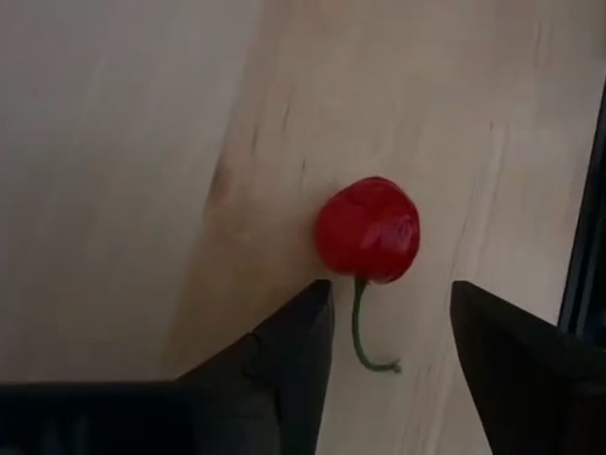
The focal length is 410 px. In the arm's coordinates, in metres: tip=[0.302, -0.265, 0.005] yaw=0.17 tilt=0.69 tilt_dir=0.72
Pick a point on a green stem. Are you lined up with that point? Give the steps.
Green stem: at (360, 283)
Spot straight below the gripper: (364, 296)
Gap right in the picture ≈ -0.008 m
Gap up in the picture ≈ 0.005 m
Picture right, in the arm's axes = (cos(yaw), sin(yaw)) = (cos(0.17), sin(0.17)) = (0.986, 0.169)
Picture up, in the arm's axes = (-sin(yaw), cos(yaw)) = (-0.169, 0.986)
Move = gap right × picture right + gap up × picture up = -0.008 × (0.986, 0.169) + 0.005 × (-0.169, 0.986) = (-0.009, 0.004) m
Goal = tip + move = (0.302, -0.265) + (-0.009, 0.004) = (0.293, -0.261) m
Distance to move = √((-0.009)² + 0.004²) = 0.010 m
Lined up (within 0.02 m)? 0.010 < 0.02, so yes
